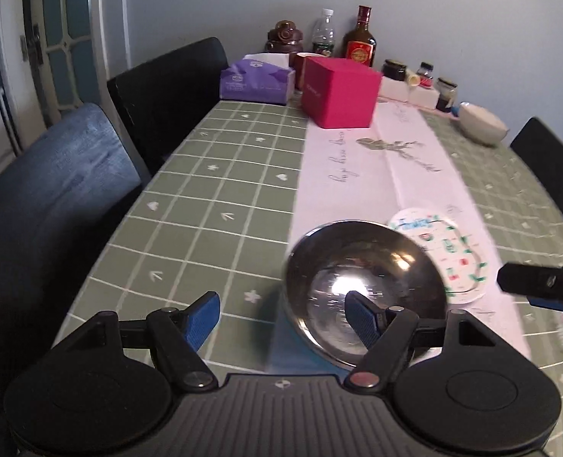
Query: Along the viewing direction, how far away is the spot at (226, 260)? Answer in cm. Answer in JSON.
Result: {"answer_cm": 27.5}
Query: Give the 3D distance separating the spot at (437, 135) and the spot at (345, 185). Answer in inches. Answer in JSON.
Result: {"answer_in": 14.0}
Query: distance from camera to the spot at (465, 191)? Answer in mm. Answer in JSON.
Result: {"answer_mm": 405}
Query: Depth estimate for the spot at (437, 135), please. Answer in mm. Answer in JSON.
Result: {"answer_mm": 555}
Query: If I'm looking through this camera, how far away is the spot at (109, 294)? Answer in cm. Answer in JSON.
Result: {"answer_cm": 23.2}
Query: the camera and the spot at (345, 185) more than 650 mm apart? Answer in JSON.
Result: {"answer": false}
